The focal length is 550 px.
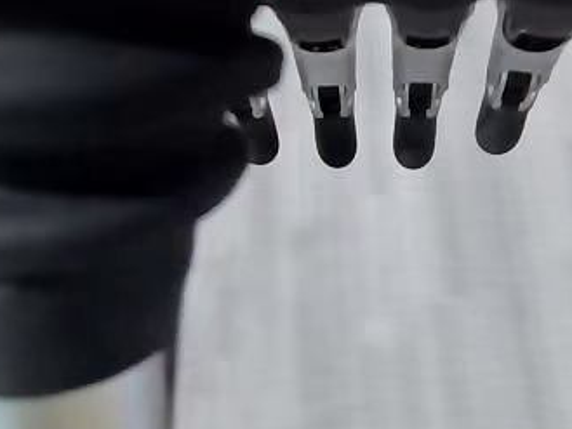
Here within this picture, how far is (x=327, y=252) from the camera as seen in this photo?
3.309 ft

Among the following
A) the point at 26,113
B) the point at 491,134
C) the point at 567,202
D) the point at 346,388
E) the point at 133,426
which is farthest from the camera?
the point at 346,388

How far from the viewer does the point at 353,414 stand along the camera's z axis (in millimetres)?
881

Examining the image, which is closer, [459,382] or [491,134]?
[491,134]

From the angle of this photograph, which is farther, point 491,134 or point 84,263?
point 491,134

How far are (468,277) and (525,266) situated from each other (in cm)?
8.8

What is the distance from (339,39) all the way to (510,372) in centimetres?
68.6

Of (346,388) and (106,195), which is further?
(346,388)

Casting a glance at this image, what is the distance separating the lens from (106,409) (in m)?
0.073

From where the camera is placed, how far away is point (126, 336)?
68mm

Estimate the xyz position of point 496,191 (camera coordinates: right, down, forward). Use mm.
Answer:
(304, -32, 780)

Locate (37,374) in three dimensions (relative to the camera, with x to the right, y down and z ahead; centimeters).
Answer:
(-2.9, 1.9, 6.6)

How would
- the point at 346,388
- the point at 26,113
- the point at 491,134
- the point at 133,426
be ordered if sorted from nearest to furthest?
the point at 26,113 < the point at 133,426 < the point at 491,134 < the point at 346,388

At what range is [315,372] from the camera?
0.963 metres

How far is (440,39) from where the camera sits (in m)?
0.121

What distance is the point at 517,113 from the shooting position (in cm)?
16.0

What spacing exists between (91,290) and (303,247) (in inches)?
39.54

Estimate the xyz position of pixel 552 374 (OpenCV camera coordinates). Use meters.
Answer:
(0.334, 0.202, 0.658)

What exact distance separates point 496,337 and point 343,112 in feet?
2.120

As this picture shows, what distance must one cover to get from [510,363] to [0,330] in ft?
2.445

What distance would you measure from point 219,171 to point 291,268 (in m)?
1.015

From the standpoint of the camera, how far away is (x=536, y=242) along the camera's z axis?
71.6 cm

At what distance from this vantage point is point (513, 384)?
0.693 meters
